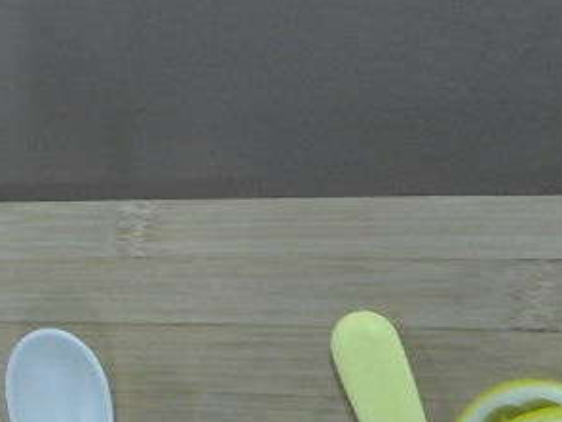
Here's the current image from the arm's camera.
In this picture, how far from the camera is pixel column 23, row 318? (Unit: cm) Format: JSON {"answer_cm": 30.9}
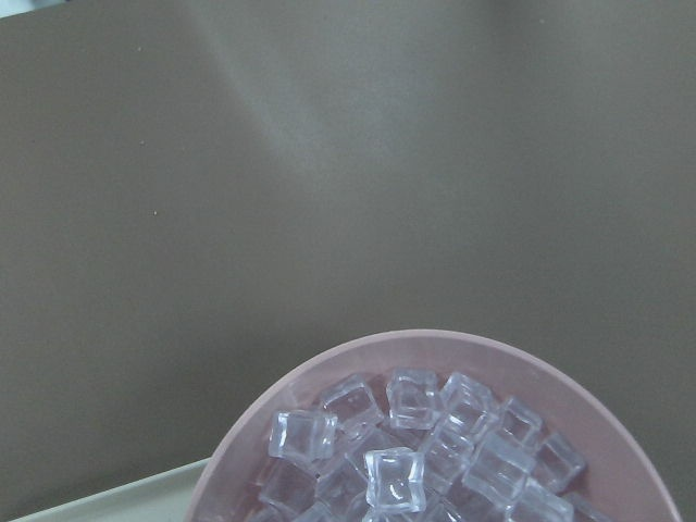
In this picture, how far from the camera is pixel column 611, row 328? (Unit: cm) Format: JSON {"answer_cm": 33.5}
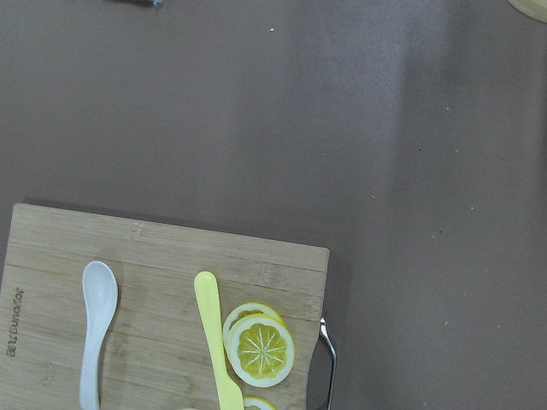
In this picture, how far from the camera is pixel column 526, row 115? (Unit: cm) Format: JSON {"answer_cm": 34.5}
